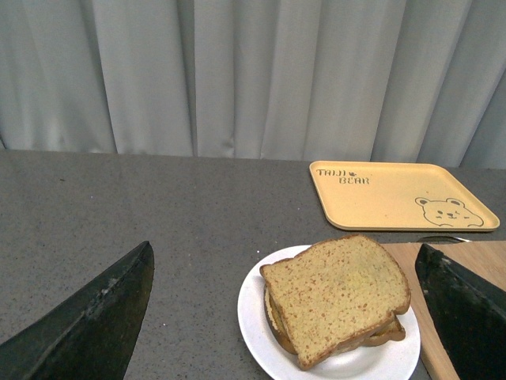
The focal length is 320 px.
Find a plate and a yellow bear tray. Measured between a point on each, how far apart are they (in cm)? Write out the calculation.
Plate: pixel (392, 360), depth ≈ 31.7 cm
Yellow bear tray: pixel (364, 195), depth ≈ 61.9 cm
Gap across the image ≈ 18.3 cm
Depth gap = 61.9 - 31.7 = 30.2 cm
Straight-line distance = √(gap across the image² + depth gap²) = √(18.3² + 30.2²) = 35.3 cm
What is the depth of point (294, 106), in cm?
65.7
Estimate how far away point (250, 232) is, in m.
0.512
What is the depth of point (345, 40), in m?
0.589
